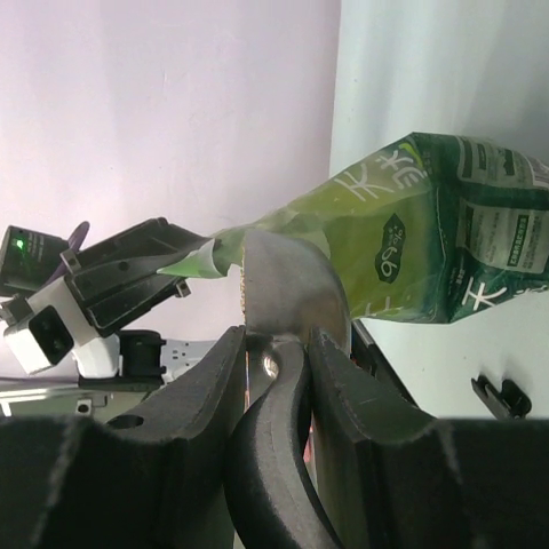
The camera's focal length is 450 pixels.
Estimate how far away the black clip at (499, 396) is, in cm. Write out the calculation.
Physical size ≈ 3.4 cm
Edges: (488, 408), (514, 382)
Size in the image = √((514 - 488)² + (408 - 382)²) = 37 px
Depth = focal length × physical size / size in the image = 450 × 3.4 / 37 = 41.4 cm
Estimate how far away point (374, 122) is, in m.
0.696
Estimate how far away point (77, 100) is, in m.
0.860
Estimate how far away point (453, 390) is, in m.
0.497
